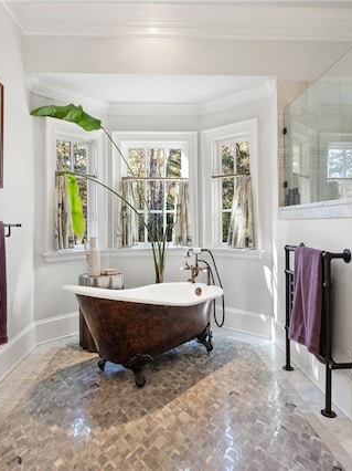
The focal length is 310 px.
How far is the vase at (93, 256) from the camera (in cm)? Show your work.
Endpoints: (92, 236), (94, 276)
Physical size: about 37.7 cm
Apparent size = sqrt((94 - 92)^2 + (276 - 236)^2) = 40 px
Depth = focal length * physical size / apparent size = 310 * 37.7 / 40 = 292.2 cm
